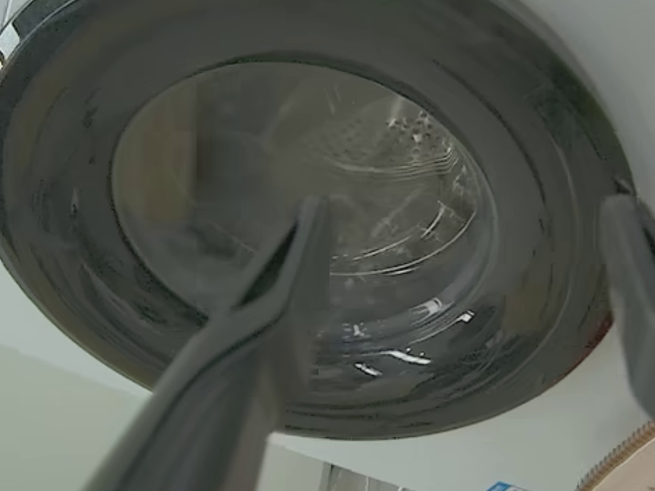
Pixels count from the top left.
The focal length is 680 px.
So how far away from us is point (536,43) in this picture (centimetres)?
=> approx. 37.5 centimetres
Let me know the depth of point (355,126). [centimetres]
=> approx. 52.5 centimetres
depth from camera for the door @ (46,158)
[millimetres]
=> approx. 518 millimetres
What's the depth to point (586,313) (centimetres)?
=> approx. 51.3 centimetres
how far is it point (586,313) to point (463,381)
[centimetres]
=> approx. 14.7 centimetres
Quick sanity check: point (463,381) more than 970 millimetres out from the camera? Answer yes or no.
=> no
